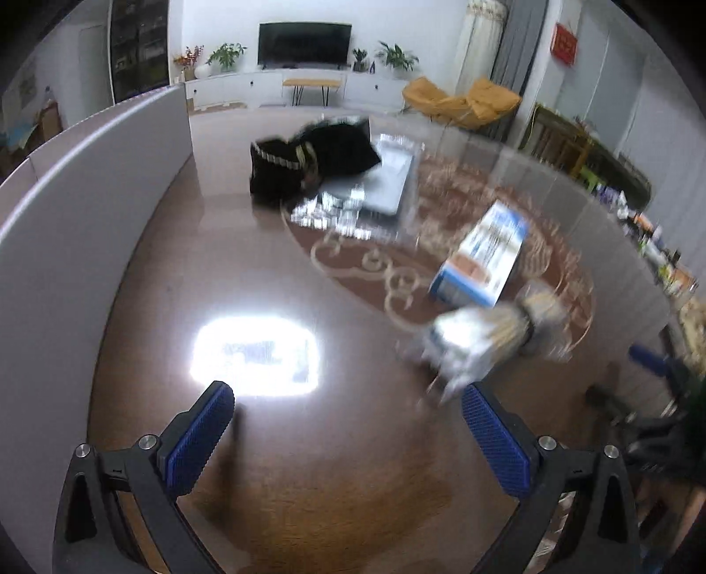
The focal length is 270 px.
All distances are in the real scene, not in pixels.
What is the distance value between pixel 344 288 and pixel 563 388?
182 millimetres

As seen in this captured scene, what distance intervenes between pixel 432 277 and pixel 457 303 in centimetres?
3.5

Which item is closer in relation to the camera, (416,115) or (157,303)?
(157,303)

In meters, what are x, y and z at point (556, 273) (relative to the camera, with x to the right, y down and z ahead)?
(0.227, -0.035, 0.228)

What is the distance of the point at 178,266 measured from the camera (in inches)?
6.79

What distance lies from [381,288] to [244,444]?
12.8cm

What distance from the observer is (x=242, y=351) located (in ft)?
0.47

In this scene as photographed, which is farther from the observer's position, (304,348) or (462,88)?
(462,88)

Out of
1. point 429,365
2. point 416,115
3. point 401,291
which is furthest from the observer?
point 416,115

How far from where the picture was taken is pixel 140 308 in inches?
5.79

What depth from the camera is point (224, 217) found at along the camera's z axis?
0.685ft

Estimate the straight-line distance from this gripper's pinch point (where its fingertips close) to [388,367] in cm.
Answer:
3.0

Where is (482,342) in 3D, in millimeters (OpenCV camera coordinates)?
(67, 18, 121)

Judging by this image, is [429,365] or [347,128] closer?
[429,365]

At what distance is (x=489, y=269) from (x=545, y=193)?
0.38 m

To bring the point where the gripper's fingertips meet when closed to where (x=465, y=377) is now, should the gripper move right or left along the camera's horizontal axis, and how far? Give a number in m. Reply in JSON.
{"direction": "right", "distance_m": 0.059}

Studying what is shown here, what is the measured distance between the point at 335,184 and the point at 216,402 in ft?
0.67

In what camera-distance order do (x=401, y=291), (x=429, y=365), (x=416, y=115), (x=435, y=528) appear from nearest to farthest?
(x=435, y=528), (x=429, y=365), (x=401, y=291), (x=416, y=115)

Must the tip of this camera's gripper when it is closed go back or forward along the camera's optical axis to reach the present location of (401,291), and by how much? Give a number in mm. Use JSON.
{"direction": "forward", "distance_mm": 51}

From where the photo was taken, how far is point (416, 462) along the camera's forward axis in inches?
4.66

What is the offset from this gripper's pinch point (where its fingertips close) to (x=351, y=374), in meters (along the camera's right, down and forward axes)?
(0.003, 0.002, 0.013)

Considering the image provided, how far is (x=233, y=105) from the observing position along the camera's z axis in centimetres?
201.1

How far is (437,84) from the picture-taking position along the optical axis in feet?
6.58

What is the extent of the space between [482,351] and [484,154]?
0.48m

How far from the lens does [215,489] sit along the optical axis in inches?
3.85

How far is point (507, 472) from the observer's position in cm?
6.3

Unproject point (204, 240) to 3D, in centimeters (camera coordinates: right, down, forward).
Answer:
(-11.3, -5.2, 18.9)
